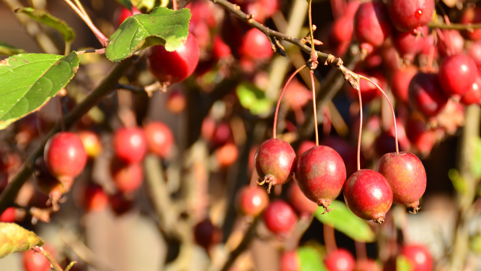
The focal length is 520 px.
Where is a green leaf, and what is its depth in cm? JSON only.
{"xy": [149, 32], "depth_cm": 16.8}
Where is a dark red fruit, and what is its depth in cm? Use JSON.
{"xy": [321, 174], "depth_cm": 18.0}
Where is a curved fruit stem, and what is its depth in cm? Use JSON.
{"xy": [390, 106], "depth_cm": 21.1}
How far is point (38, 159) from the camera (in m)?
0.235
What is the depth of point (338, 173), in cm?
18.4
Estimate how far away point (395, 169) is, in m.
0.186
